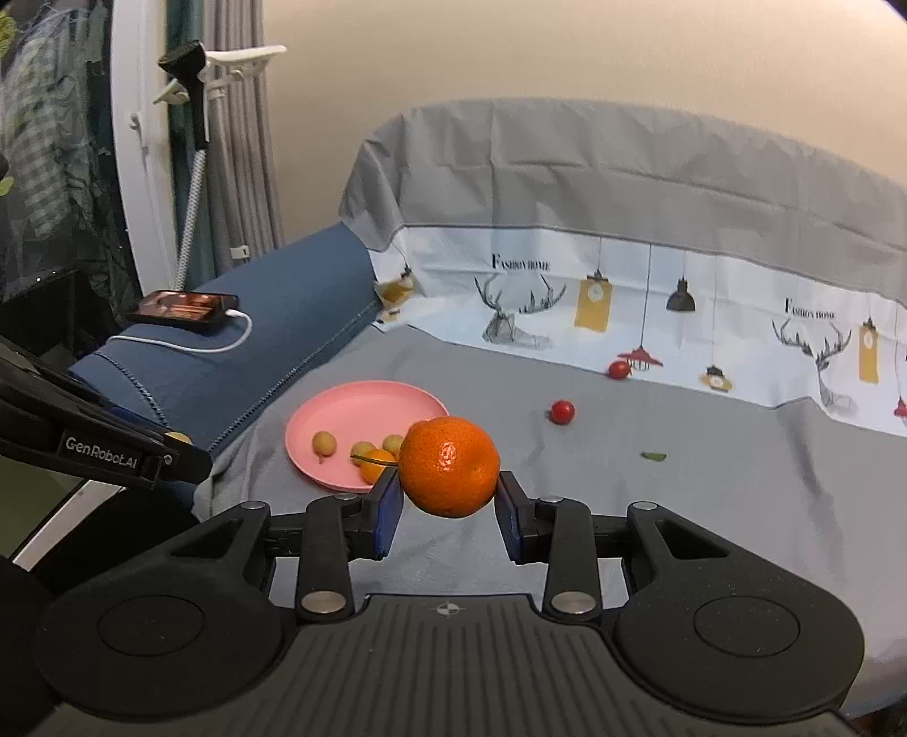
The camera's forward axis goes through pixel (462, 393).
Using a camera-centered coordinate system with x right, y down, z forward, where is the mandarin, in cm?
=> (0.0, 2.6, 13.0)
